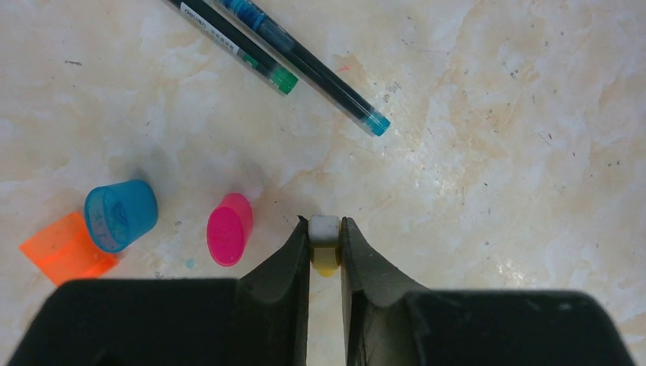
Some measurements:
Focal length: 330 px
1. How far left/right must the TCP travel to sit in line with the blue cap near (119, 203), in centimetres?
8.4 cm to the left
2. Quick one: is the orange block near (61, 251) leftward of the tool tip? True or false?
True
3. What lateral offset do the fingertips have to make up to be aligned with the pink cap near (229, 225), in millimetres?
40 mm to the left
